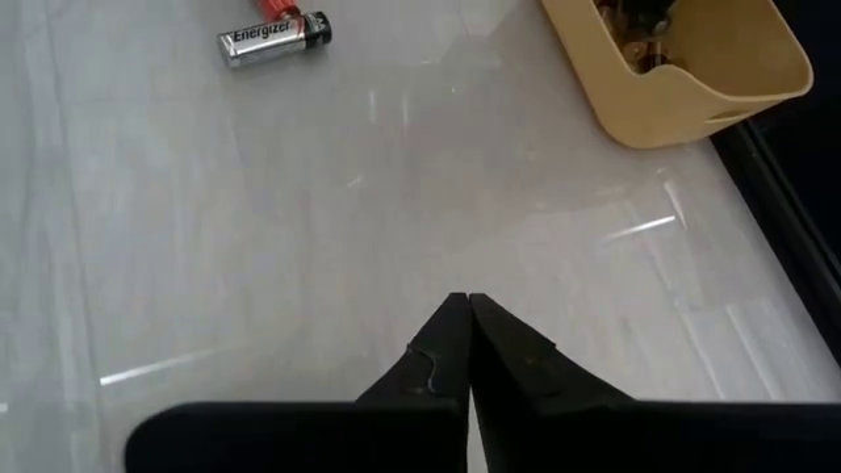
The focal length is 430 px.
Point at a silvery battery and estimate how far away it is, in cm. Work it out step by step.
Position in the image: (252, 45)
Edge pixels: (222, 52), (330, 25)
Size in the image = √((330 - 222)² + (52 - 25)²) = 111 px
Real size ≈ 4.9 cm
Depth = focal length × real size / size in the image = 430 × 4.9 / 111 = 19.0 cm
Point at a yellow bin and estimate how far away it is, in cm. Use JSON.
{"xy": [664, 107], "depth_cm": 20.8}
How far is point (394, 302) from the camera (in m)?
0.170
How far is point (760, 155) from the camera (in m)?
0.259
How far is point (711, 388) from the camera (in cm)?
20.3
